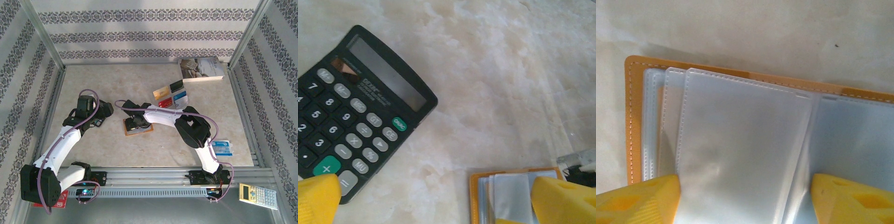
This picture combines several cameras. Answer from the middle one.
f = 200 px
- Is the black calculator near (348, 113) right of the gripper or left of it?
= left
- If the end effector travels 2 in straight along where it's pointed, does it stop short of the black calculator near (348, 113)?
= yes
